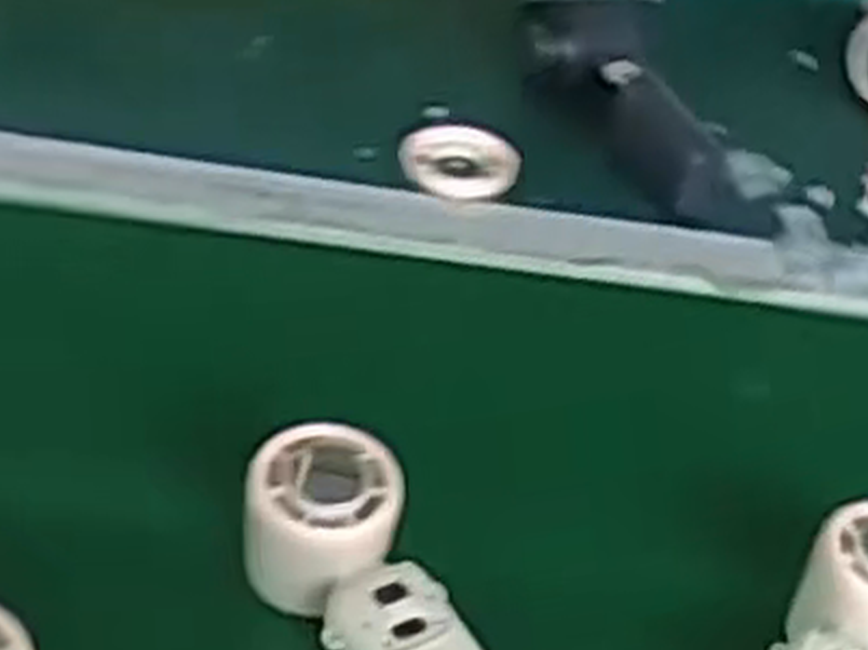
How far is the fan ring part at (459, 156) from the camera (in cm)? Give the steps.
Edges: (397, 154), (520, 171)
True size ≈ 6.7 cm
Size in the image = sqrt((520 - 397)^2 + (171 - 154)^2) = 124 px
Focal length ≈ 1490 px
Depth = focal length * true size / size in the image = 1490 * 6.7 / 124 = 80.5 cm
